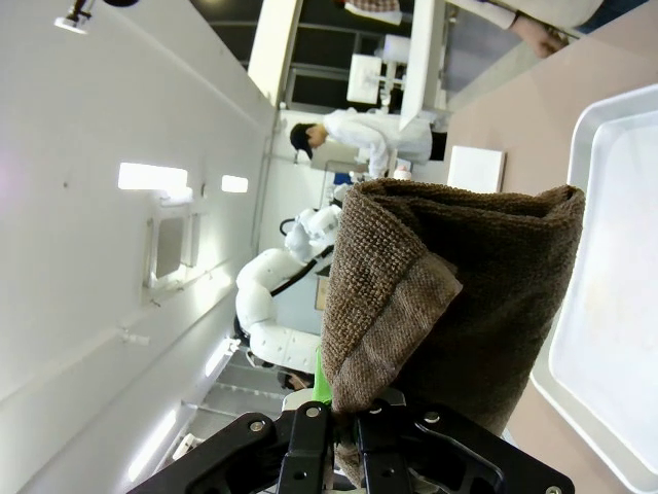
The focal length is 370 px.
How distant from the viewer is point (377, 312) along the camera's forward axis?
104 mm

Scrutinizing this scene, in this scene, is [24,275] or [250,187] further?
[250,187]

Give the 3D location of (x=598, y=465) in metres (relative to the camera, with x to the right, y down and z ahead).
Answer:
(0.282, 0.220, 0.272)

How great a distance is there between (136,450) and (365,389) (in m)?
3.38

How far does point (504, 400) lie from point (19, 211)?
2027 mm

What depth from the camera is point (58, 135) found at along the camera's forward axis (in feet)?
5.12

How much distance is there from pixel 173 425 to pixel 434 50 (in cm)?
388.6

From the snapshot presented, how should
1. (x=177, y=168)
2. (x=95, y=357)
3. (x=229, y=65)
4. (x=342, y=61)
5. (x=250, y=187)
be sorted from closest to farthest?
(x=95, y=357) → (x=177, y=168) → (x=229, y=65) → (x=250, y=187) → (x=342, y=61)

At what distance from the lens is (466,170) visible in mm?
720

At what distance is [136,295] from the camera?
103.34 inches

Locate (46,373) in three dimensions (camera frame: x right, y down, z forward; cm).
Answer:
(-158.6, 66.7, 161.2)

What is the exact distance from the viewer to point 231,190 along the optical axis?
4.51 metres

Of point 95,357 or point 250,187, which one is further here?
point 250,187

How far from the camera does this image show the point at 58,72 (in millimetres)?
1427

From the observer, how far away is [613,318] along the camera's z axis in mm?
317

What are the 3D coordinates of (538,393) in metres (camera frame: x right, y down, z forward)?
(0.288, 0.191, 0.437)

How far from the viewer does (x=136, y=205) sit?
2.49 metres

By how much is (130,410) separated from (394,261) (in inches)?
124.58

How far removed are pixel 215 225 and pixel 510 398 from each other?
422.8 cm

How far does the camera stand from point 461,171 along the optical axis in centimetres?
73.5

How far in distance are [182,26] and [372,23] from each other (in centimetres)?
439.5

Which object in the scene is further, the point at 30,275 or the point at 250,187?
the point at 250,187

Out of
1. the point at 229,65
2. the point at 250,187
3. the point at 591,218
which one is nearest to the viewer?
the point at 591,218
